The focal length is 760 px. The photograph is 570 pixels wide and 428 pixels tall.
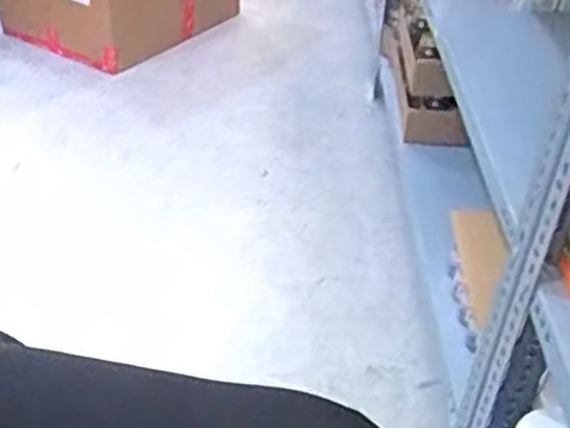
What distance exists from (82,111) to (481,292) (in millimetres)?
1094

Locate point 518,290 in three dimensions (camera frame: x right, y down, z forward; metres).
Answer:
(0.231, 0.078, 0.801)

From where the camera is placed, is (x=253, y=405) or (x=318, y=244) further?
(x=318, y=244)

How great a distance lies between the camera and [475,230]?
47.93 inches

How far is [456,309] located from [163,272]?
69.1 cm

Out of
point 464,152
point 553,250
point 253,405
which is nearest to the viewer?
point 253,405

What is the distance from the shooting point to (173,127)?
77.35 inches

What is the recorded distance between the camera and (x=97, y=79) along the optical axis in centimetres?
202.4

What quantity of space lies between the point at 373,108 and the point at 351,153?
296 millimetres

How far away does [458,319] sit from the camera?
1152 millimetres

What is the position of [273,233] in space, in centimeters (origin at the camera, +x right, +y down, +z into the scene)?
(-2.7, 4.2, 159.4)

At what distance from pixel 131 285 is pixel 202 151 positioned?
40.0cm

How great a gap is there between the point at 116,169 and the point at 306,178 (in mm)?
424

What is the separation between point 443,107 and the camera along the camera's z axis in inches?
58.94

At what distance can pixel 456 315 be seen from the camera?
116.2 centimetres

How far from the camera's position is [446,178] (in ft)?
4.902

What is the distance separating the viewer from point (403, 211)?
1536mm

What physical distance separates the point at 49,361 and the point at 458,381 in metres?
0.777

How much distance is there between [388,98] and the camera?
6.353 ft

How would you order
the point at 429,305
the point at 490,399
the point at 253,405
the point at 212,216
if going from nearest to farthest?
the point at 253,405 → the point at 490,399 → the point at 429,305 → the point at 212,216

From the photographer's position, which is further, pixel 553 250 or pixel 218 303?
pixel 218 303

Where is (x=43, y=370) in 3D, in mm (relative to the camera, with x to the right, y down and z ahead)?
(-156, 101, 468)

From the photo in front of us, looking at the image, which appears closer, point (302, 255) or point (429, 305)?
point (429, 305)
